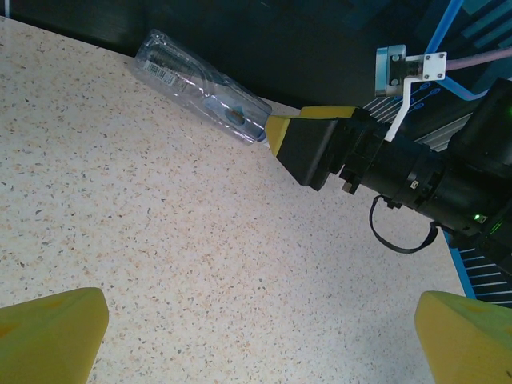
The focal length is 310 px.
<question>Lateral shift needed to align the end effector with the bottle at pixel [180, 75]? Roughly is fine. Write numbers in words.</question>
<answer>nine centimetres to the left</answer>
<question>Ignoring left-right and up-down, how far ahead of the fingers along the approach axis is the bottle at pixel [180, 75]? Roughly is fine. Write numbers in words.</question>
<answer>twenty-eight centimetres</answer>
